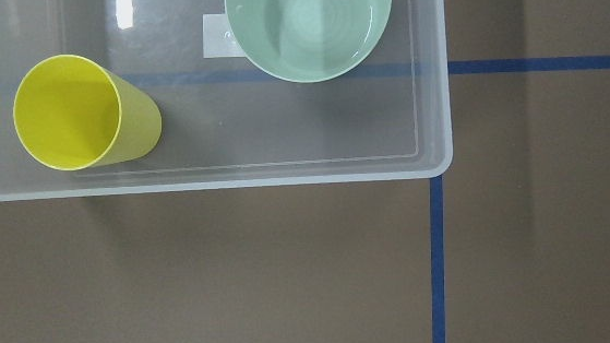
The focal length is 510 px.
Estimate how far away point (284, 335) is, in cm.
41.6
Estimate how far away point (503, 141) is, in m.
0.395
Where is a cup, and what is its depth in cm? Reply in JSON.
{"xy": [81, 118], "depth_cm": 39.6}
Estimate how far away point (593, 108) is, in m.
0.387
